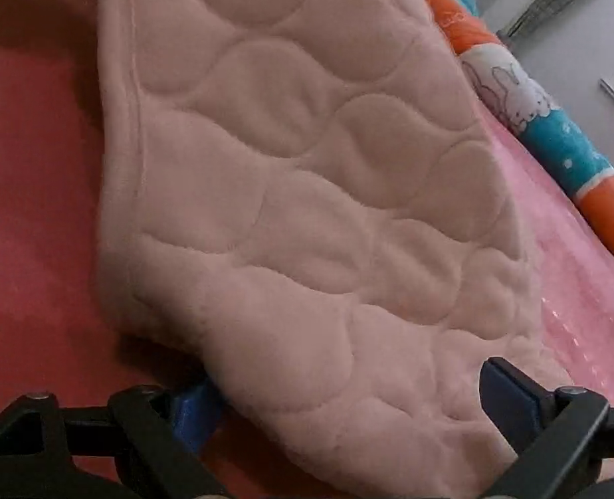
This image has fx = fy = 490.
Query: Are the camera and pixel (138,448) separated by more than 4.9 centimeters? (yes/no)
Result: Yes
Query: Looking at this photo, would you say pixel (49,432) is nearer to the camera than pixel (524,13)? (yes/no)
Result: Yes
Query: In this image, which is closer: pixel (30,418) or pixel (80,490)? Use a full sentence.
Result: In this photo, of pixel (30,418) and pixel (80,490), the one closer to the camera is pixel (80,490).
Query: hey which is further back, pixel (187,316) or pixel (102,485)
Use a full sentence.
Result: Between pixel (102,485) and pixel (187,316), the one that lies farther from the camera is pixel (187,316).
